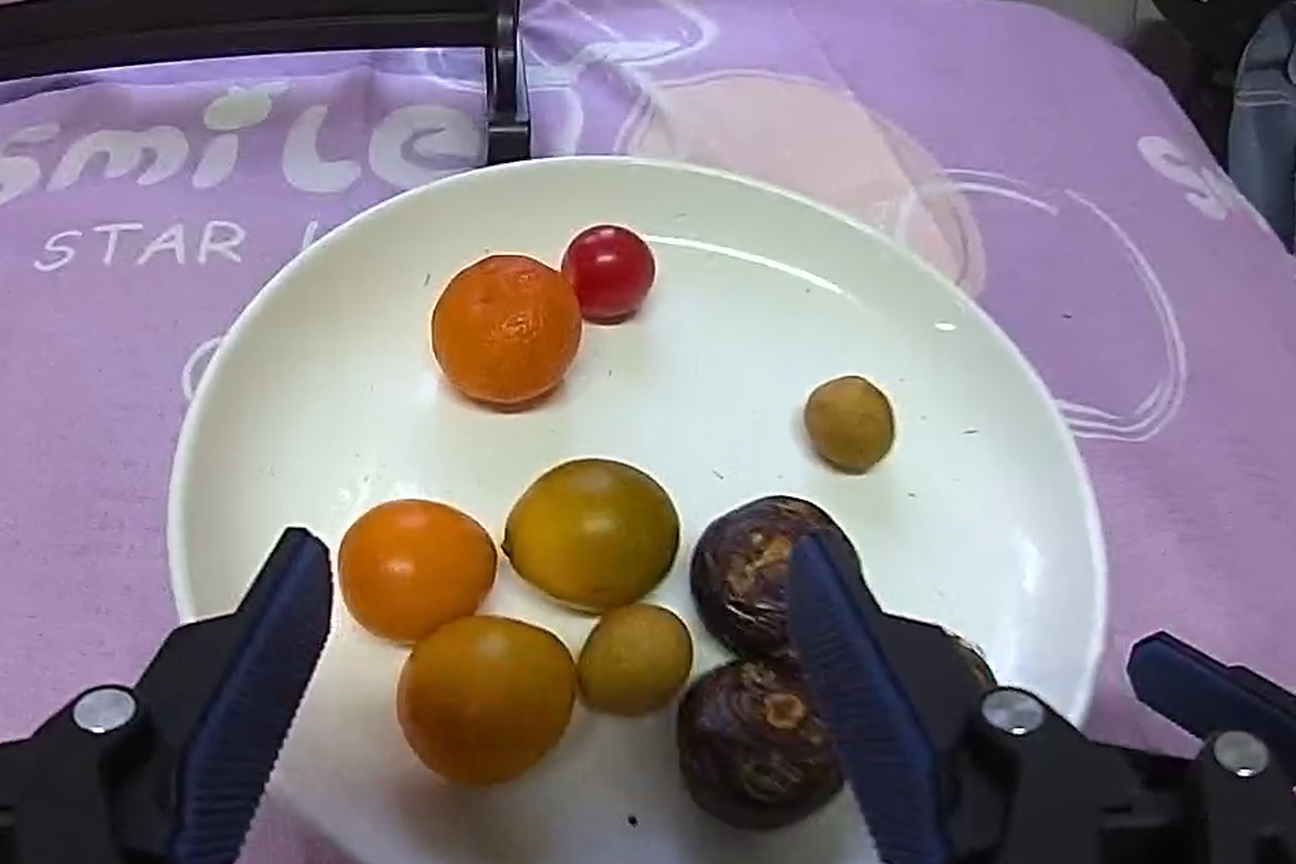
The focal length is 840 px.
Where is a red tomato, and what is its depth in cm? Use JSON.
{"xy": [610, 264], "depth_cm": 26.8}
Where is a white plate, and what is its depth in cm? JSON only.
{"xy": [321, 412], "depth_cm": 24.1}
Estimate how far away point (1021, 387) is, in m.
0.24
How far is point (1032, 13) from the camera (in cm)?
49.0
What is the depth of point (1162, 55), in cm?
100.3
